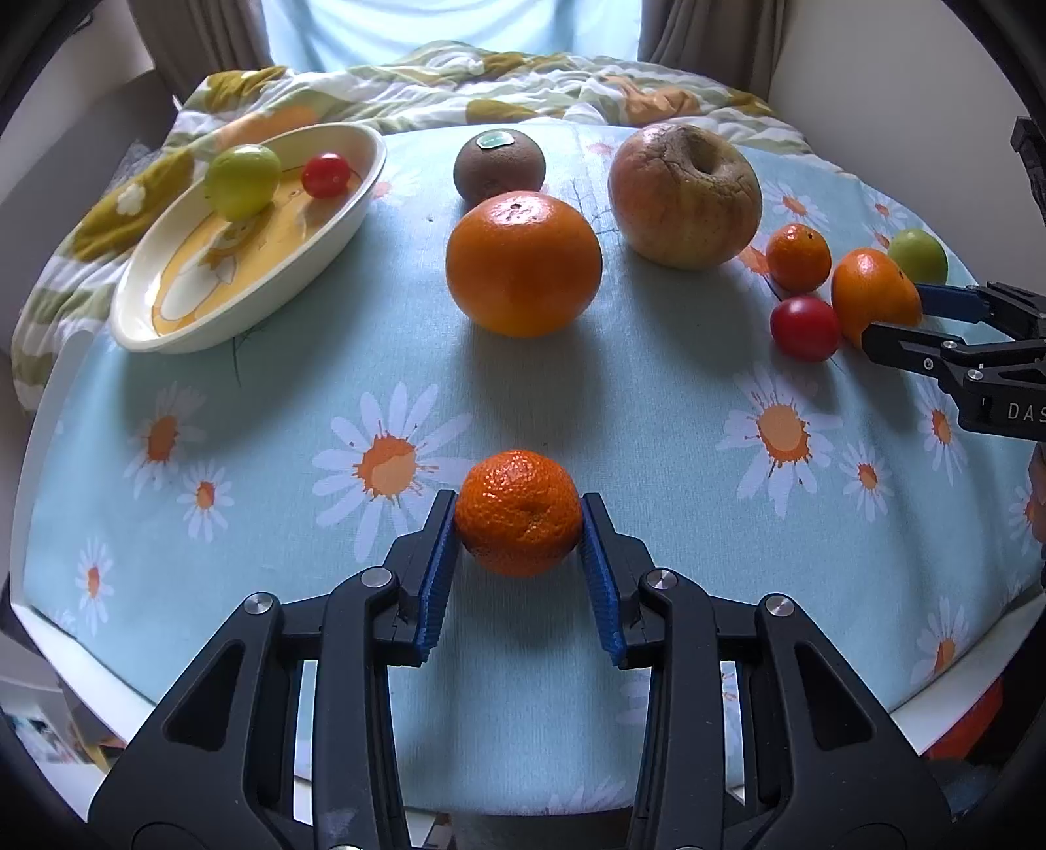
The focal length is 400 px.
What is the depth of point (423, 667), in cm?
10.4
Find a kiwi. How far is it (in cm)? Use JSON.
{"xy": [499, 167], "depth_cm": 17.5}
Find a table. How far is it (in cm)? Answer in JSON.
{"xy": [262, 458], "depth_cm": 13.8}
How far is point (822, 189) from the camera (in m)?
0.233
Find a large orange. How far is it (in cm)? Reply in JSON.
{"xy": [523, 265], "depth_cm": 12.3}
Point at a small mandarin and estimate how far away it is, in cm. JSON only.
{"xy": [518, 514], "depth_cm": 9.9}
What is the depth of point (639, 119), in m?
0.620
